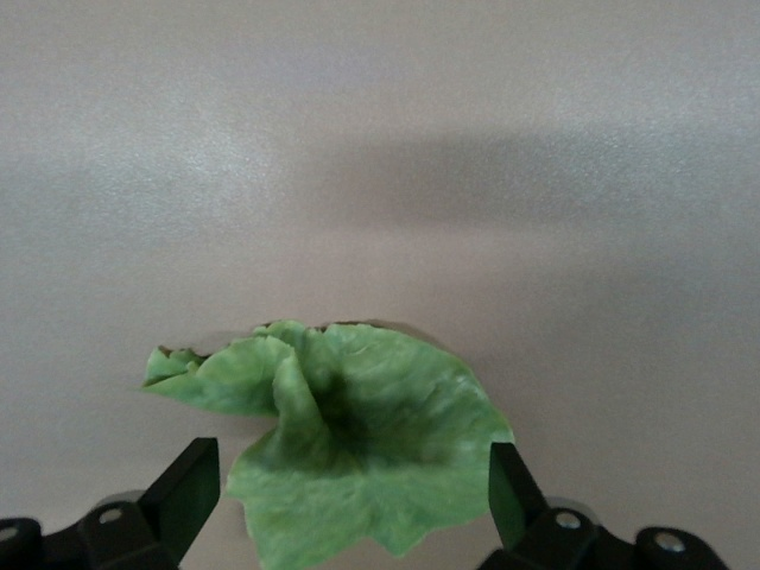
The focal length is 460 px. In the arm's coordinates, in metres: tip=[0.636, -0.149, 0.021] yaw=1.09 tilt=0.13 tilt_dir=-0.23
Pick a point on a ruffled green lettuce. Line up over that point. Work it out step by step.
Ruffled green lettuce: pixel (375, 450)
Where the gripper would land: (355, 440)
Gap right in the picture ≈ 0.008 m
Gap up in the picture ≈ -0.004 m
Picture right, in the arm's axes = (cos(yaw), sin(yaw)) = (cos(1.09), sin(1.09)) = (0.462, 0.887)
Picture up, in the arm's axes = (-sin(yaw), cos(yaw)) = (-0.887, 0.462)
Move = gap right × picture right + gap up × picture up = 0.008 × (0.462, 0.887) + (-0.004) × (-0.887, 0.462) = (0.007, 0.005) m
Target = tip + move = (0.636, -0.149) + (0.007, 0.005) = (0.643, -0.144) m
Distance to move = √(0.007² + 0.005²) = 0.009 m
Lined up to begin with (within 0.02 m)? 0.009 < 0.02, so yes
